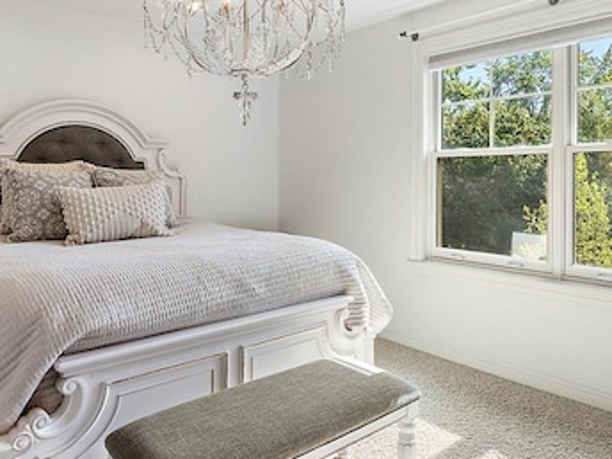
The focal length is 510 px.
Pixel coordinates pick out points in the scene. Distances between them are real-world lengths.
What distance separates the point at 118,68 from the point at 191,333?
2578 millimetres

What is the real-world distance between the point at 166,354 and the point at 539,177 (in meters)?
2.20

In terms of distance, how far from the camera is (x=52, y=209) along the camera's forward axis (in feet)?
8.84

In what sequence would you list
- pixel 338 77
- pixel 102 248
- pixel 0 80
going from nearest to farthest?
pixel 102 248, pixel 0 80, pixel 338 77

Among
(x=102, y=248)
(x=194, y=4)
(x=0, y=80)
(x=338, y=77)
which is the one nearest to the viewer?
(x=194, y=4)

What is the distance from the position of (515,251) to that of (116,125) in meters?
2.77

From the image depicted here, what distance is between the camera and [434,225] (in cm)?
336

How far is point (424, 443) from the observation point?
7.42ft

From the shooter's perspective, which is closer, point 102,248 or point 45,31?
point 102,248

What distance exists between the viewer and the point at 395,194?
348cm

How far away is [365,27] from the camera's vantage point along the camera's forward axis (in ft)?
11.8

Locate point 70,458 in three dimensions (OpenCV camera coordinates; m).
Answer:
(-0.69, 0.67, 1.61)

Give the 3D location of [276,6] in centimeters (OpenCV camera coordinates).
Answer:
(-11, -91, 199)

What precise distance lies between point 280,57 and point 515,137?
4.91 ft

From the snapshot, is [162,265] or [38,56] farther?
[38,56]

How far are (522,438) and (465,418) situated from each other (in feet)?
0.90

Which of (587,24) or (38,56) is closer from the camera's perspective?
(587,24)

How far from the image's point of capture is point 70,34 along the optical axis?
3.44 meters

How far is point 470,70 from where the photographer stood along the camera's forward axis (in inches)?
123

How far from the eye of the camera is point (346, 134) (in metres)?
3.82

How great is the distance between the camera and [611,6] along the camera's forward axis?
2322 mm

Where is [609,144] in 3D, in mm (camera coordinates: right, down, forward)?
(1567, -440, 2491)

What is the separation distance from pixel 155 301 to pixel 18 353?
15.6 inches
